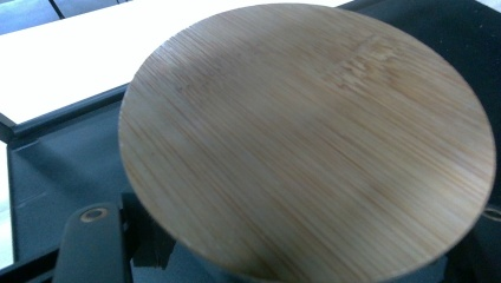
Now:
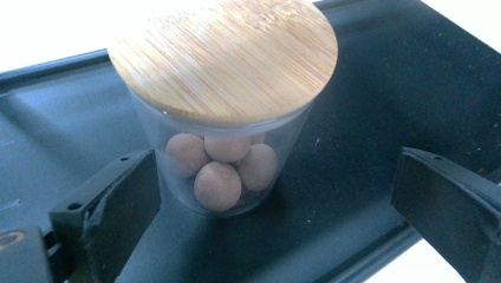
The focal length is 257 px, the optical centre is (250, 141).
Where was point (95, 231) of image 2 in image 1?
on the gripper
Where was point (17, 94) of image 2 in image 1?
[44, 142]
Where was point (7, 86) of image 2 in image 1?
[35, 134]
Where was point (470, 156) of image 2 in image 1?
out of view
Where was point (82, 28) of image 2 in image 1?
[97, 63]
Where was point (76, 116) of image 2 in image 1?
[100, 160]
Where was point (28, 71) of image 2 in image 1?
[52, 118]
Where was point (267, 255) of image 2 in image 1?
out of view
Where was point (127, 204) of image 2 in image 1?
on the gripper
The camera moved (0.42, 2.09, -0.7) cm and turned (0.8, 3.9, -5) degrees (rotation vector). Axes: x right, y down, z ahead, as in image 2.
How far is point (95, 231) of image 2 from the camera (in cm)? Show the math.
In image 1: it moves with the camera, so can't triangulate
Depth ≈ 5.8 cm
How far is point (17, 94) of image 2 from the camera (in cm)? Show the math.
In image 1: (44, 142)
Lens distortion: small
Corrected for the turn = (44, 142) rotated by (-0.8, -3.9, 5) degrees = (14, 126)
Parallax in y = 126 - 94 = 32 px
Pixels from centre = 126 - 141 = -15 px
Depth = (focal length * move down - pixels from centre * move ahead) / parallax = (257 * 2.09 - (-15) * (-0.7)) / 32 = (537.13 - 10.5) / 32 = 526.63 / 32 = 16.5 cm
